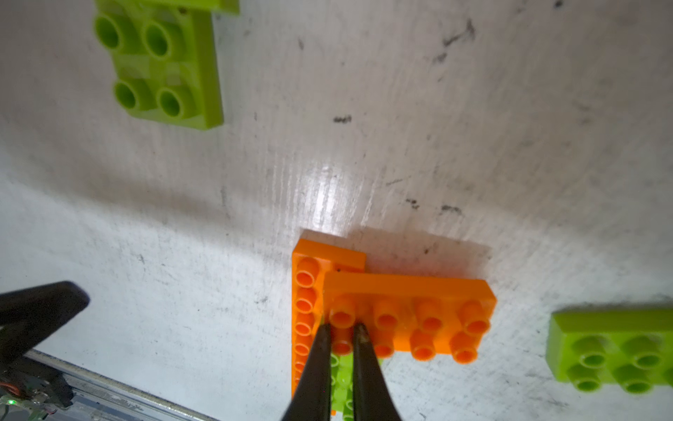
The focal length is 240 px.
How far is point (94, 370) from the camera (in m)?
0.225
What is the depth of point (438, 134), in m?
0.084
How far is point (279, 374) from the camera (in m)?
0.168
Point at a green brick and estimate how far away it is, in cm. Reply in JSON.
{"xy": [157, 38], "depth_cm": 7.4}
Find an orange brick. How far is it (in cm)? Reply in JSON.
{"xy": [426, 316], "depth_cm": 8.8}
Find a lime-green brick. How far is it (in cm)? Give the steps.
Position in the image: (604, 347)
Edges: (609, 311), (609, 383)
Size in pixels = 383 − 311 = 72 px
True size ≈ 2.9 cm
Depth = focal length × true size / size in pixels = 240 × 2.9 / 72 = 9.7 cm
